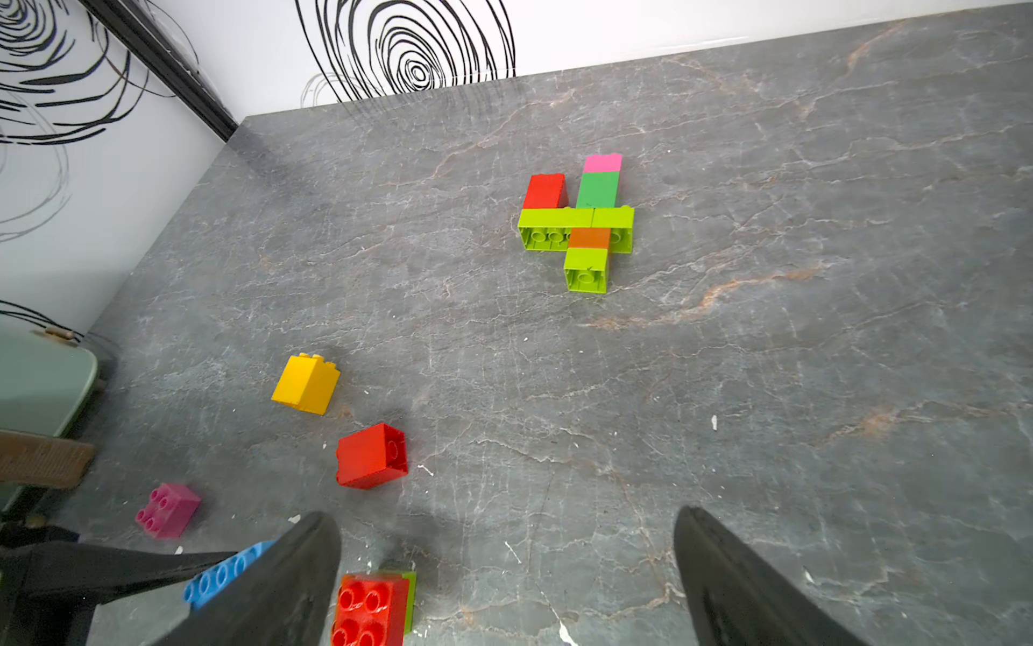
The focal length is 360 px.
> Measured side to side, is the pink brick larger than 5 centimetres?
no
